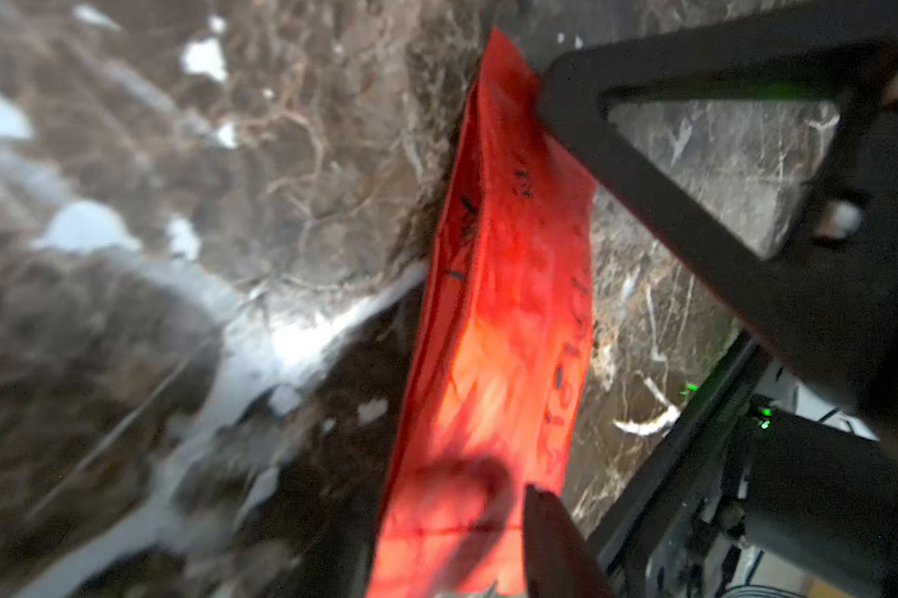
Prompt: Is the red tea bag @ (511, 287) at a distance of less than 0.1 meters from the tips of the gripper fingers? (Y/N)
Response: Y

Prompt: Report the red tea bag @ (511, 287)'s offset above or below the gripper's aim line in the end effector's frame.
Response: up by 0.041 meters

